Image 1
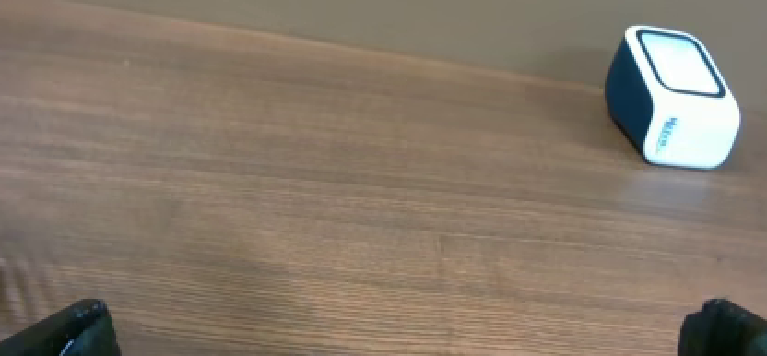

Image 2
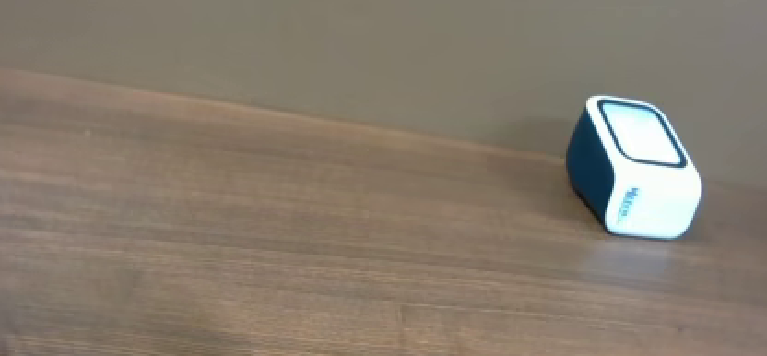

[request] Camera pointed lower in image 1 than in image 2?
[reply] yes
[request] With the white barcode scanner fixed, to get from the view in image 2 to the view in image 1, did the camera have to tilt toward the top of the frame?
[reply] no
